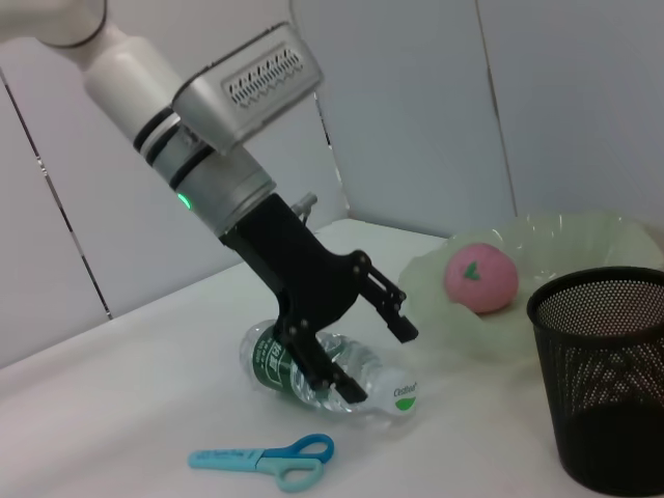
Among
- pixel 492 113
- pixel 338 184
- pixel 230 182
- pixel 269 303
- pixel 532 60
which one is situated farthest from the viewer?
pixel 338 184

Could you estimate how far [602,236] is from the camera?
1.874 ft

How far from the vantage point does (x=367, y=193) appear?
3.090ft

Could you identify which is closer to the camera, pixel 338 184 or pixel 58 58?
pixel 58 58

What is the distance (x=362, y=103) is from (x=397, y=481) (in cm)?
56.3

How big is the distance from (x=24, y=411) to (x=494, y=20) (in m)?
0.621

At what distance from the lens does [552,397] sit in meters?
0.356

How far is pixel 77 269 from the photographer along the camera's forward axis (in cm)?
84.0

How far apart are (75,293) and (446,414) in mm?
578

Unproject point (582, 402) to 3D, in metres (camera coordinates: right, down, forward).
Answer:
(0.129, 0.080, 0.335)

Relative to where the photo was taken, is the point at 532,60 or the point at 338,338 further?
the point at 532,60

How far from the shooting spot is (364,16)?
76.7 centimetres

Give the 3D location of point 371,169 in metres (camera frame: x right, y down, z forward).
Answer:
(0.047, -0.116, 0.903)

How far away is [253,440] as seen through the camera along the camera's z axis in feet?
1.645

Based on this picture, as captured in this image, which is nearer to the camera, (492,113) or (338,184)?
(492,113)

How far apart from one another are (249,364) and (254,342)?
0.062ft

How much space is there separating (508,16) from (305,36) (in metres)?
0.397

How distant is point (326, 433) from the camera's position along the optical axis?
19.04 inches

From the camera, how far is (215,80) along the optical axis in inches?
13.43

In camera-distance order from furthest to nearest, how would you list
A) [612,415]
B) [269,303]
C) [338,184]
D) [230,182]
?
[338,184] > [269,303] > [230,182] > [612,415]

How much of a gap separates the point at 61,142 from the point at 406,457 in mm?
609

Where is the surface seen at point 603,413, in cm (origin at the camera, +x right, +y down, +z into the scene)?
(13.8, 8.5, 33.1)

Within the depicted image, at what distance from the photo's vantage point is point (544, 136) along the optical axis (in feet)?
1.979
